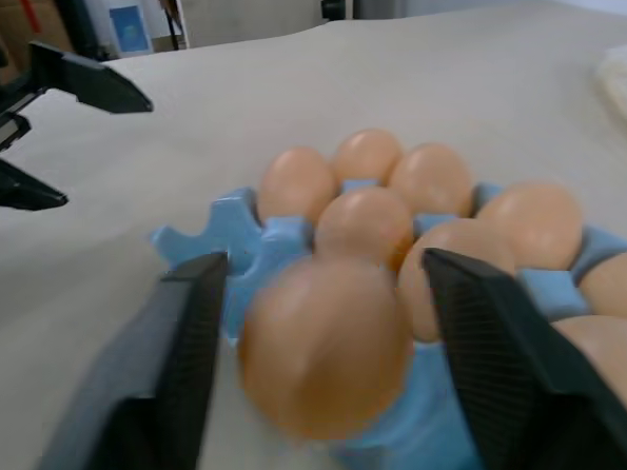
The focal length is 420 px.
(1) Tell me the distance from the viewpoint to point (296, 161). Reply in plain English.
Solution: From the lens, point (296, 161) is about 20.6 centimeters away.
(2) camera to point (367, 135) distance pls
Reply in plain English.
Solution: Point (367, 135) is at a depth of 22.3 centimeters.
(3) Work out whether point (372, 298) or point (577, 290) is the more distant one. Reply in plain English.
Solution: Measured from the camera, the farther of point (372, 298) and point (577, 290) is point (577, 290).
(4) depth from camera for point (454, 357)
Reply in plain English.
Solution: Point (454, 357) is at a depth of 8.5 centimeters.
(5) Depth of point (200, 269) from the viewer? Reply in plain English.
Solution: The distance between the camera and point (200, 269) comes out to 8.3 centimeters.
